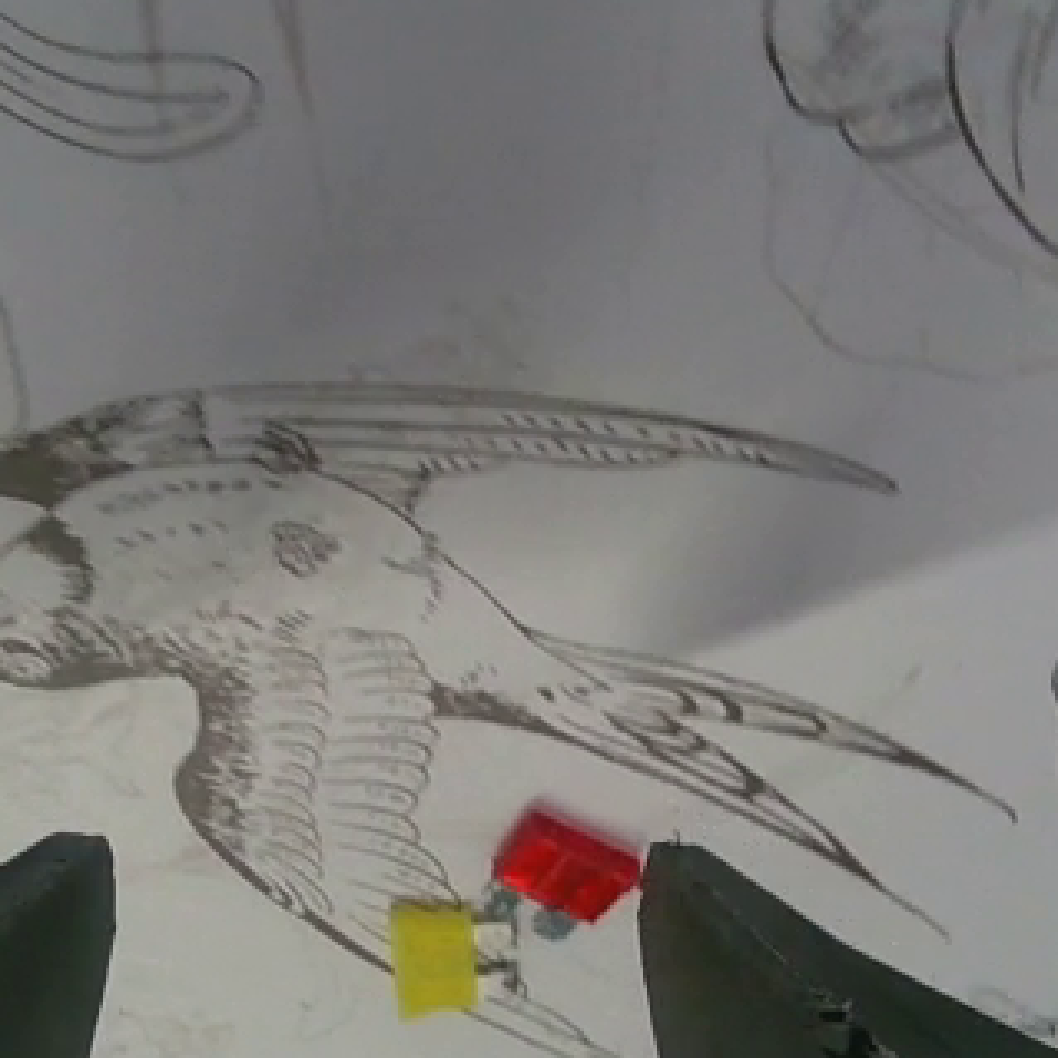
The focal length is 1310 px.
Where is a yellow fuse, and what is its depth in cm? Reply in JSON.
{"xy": [432, 936], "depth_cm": 19.5}
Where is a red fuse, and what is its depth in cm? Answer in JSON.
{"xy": [558, 863], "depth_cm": 18.5}
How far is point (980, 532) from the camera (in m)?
0.16
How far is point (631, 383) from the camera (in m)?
0.15
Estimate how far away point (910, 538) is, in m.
0.16
